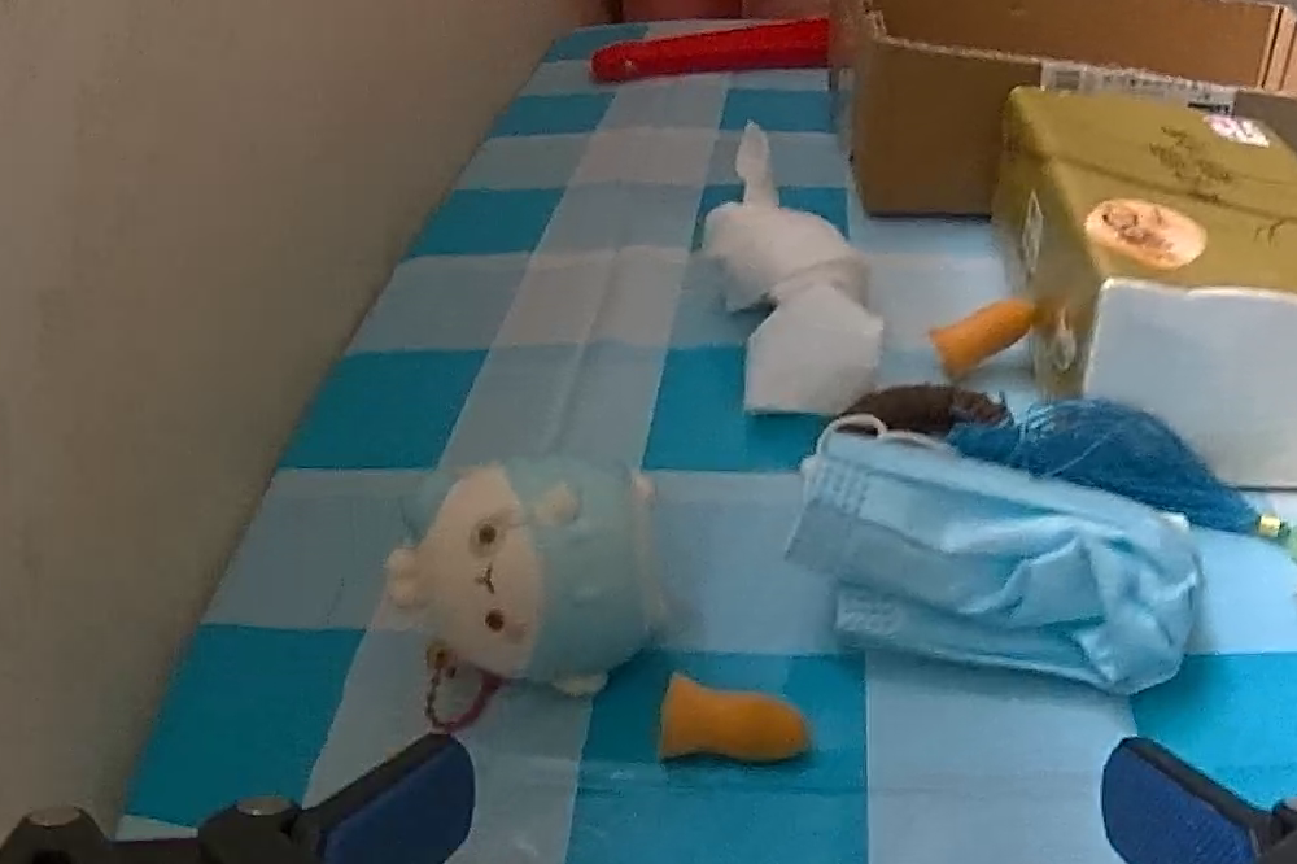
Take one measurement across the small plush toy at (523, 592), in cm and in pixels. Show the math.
Physical size: about 4.2 cm
Opposite edges: (511, 678), (544, 458)
Size in the image = sqrt((544 - 511)^2 + (678 - 458)^2) = 222 px
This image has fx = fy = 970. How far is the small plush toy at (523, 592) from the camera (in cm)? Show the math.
Depth = focal length * physical size / size in the image = 970 * 4.2 / 222 = 18.4 cm
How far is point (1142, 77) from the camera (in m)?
0.295
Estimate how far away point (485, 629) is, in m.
0.171
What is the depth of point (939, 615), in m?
0.192
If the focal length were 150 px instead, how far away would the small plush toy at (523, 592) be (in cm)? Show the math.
Depth = focal length * physical size / size in the image = 150 * 4.2 / 222 = 2.8 cm
